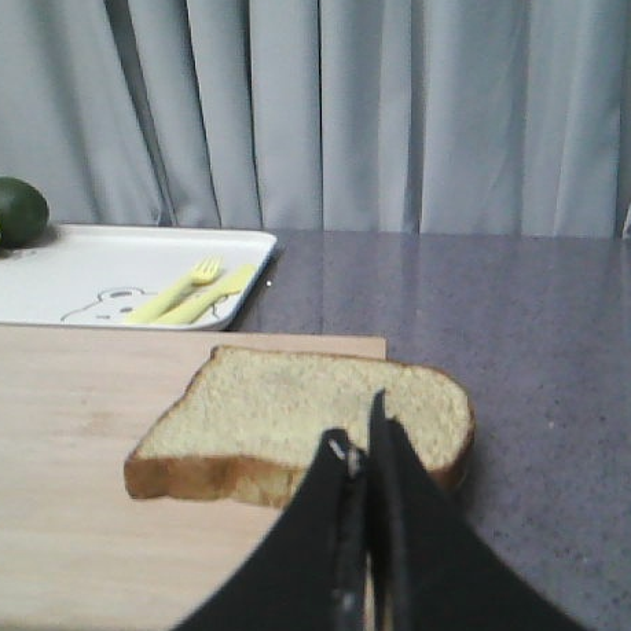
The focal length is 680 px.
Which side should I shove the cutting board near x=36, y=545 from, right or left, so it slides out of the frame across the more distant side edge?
left
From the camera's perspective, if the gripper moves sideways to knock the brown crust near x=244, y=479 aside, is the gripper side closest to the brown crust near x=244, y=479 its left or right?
left
